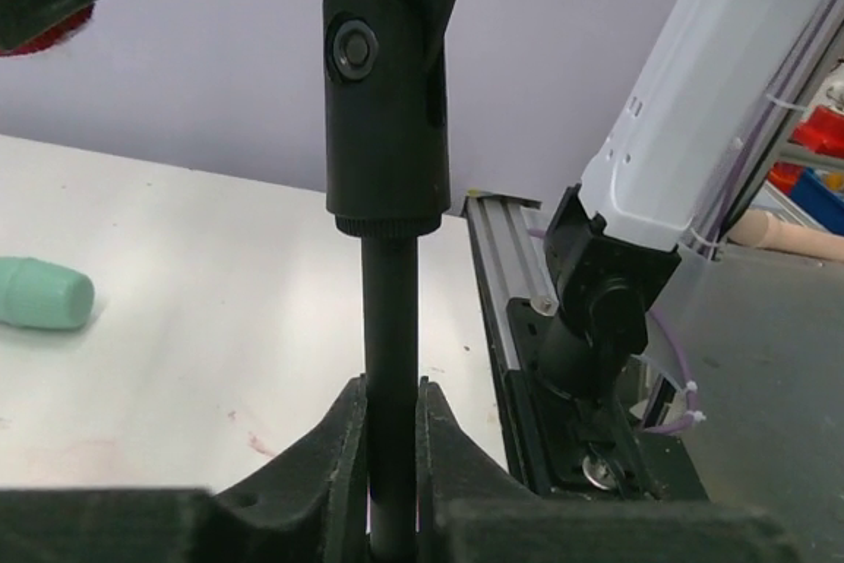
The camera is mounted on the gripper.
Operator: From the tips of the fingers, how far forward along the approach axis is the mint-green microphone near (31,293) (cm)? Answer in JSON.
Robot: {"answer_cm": 16.4}
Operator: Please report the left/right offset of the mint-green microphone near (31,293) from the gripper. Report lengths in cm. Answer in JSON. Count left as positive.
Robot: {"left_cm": 23.9}
